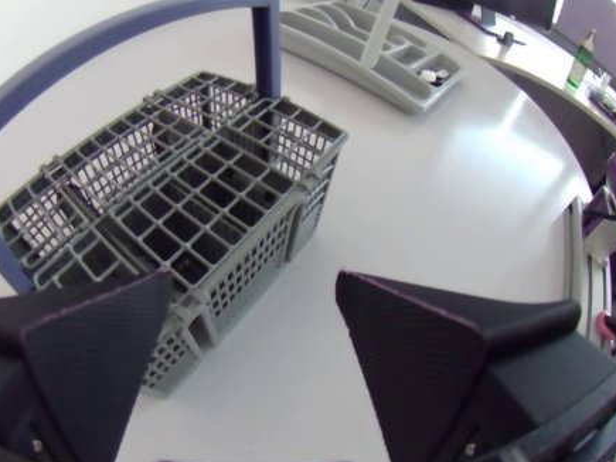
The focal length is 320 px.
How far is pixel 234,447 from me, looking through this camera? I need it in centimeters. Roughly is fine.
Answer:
about 20 centimeters
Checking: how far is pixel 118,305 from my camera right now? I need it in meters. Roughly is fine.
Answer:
about 0.06 meters
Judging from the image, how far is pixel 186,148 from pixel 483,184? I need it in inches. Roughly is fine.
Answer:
about 15 inches
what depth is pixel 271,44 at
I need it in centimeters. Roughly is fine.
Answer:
about 19 centimeters
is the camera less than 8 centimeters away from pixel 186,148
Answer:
nope
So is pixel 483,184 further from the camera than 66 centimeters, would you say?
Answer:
nope
